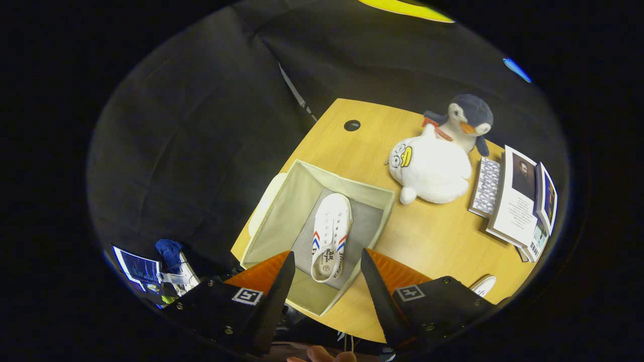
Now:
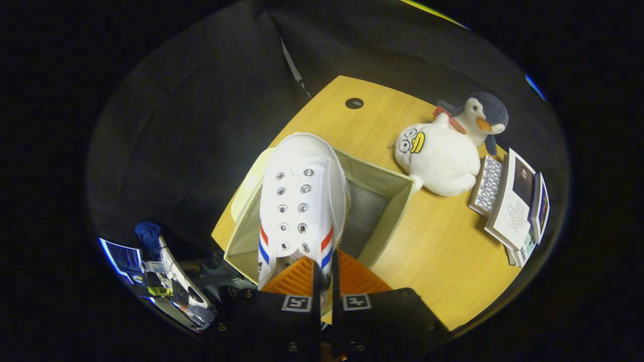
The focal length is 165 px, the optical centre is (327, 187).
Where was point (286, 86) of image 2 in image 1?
[290, 111]
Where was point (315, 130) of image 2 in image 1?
[318, 155]
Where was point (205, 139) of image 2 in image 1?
[220, 165]
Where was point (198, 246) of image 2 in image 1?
[218, 262]
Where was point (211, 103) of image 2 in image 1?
[223, 131]
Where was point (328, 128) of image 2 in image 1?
[330, 151]
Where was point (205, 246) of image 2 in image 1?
[224, 262]
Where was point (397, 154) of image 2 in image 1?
[390, 169]
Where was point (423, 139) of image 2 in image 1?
[410, 153]
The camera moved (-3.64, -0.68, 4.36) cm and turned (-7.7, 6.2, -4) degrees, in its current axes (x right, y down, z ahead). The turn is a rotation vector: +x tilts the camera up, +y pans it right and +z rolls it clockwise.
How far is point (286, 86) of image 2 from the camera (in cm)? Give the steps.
Same point in image 1: (290, 111)
Lens distortion: too large to triangulate
Estimated depth ≈ 68.5 cm
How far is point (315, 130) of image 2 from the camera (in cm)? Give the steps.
Same point in image 1: (318, 155)
Lens distortion: too large to triangulate
Estimated depth ≈ 45.0 cm
